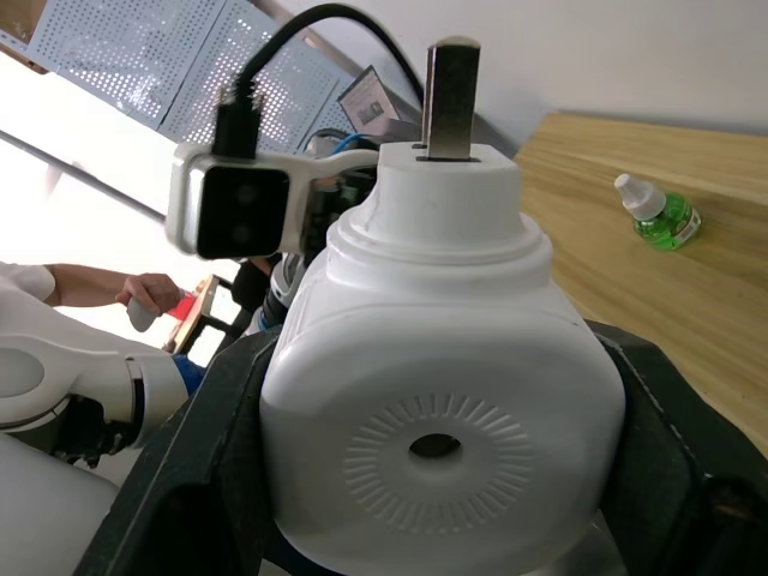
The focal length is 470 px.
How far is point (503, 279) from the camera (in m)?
0.068
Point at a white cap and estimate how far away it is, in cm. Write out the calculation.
Position in the image: (643, 201)
Edges: (622, 175), (657, 214)
Apparent span = sqrt((657 - 622)^2 + (214 - 175)^2) = 52 px
Physical span: about 4.8 cm
Depth = focal length * physical span / apparent span = 470 * 4.8 / 52 = 43.4 cm
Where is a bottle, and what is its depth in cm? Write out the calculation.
Position in the image: (667, 221)
Edges: (641, 235), (663, 192)
Apparent span = sqrt((663 - 641)^2 + (235 - 192)^2) = 48 px
Physical span: about 4.5 cm
Depth = focal length * physical span / apparent span = 470 * 4.5 / 48 = 44.1 cm
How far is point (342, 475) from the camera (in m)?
0.072
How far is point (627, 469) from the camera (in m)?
0.070
